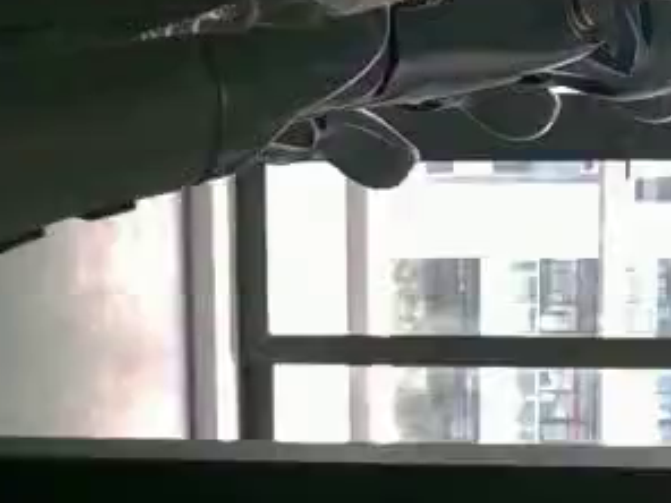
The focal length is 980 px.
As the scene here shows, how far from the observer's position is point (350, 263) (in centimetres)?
275.0

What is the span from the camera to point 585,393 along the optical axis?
8.286 feet

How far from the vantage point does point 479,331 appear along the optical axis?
2628 mm

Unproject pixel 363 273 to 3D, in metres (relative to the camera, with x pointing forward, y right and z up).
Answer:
(2.737, 0.088, -0.063)

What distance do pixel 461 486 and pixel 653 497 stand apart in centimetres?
7.5

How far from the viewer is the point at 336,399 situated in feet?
9.068

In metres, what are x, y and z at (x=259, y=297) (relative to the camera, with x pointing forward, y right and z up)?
(2.815, -0.199, -0.136)

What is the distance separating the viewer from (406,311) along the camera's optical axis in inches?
106.17

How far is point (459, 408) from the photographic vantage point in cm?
264.6

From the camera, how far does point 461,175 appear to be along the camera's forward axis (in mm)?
2659

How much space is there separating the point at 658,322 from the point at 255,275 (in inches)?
44.24

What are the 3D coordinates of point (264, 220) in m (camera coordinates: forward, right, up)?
(2.827, -0.184, 0.079)

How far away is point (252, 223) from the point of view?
2.812 m

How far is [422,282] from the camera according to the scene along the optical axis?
268.4cm
